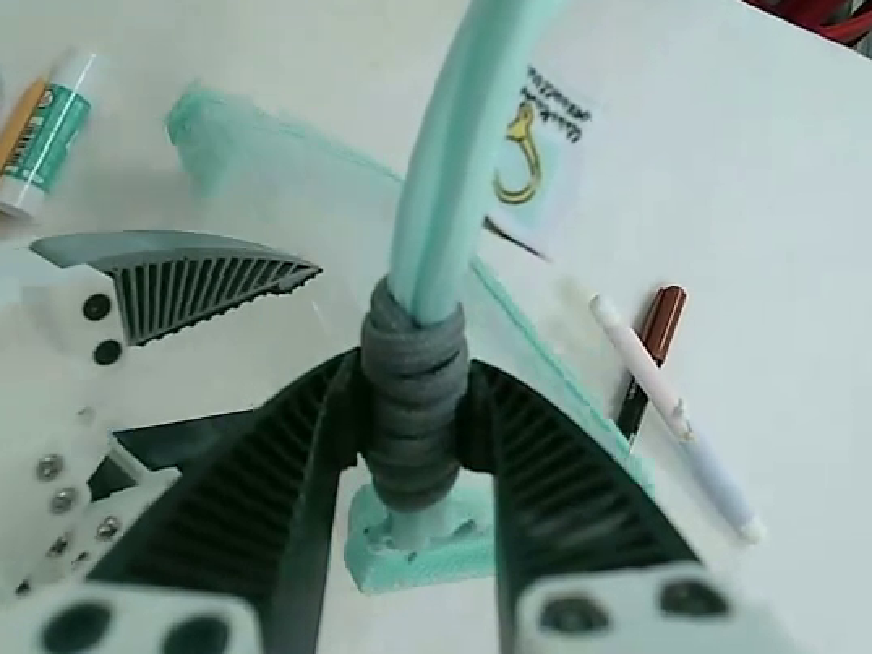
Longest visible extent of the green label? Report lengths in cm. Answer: approximately 4.3cm
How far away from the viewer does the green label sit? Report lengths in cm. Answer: approximately 31.3cm
